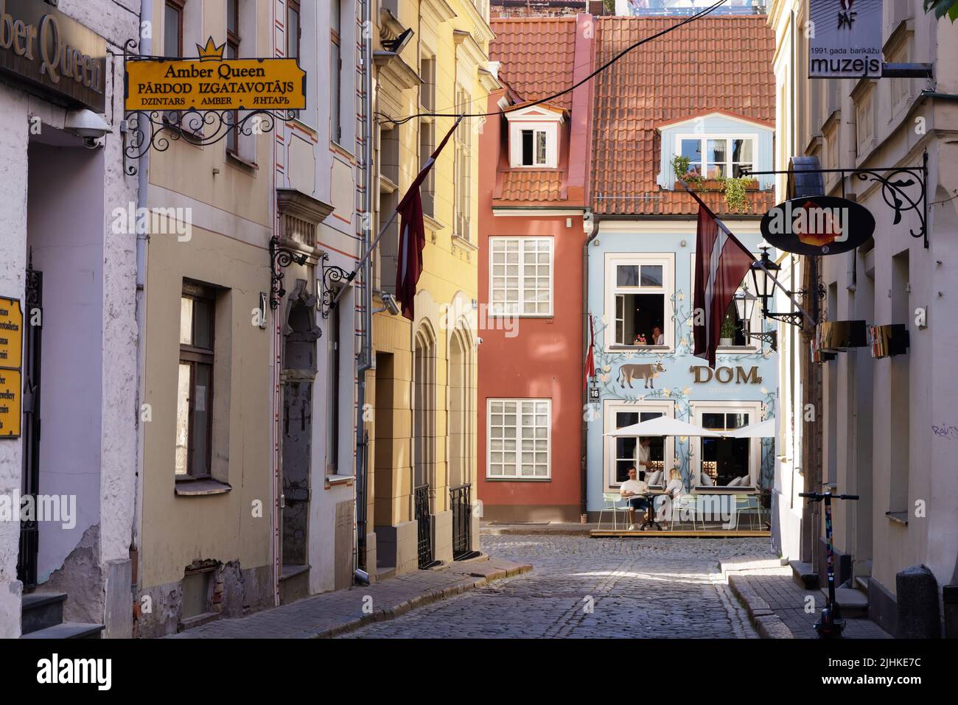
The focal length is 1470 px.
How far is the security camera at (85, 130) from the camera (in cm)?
1085.2
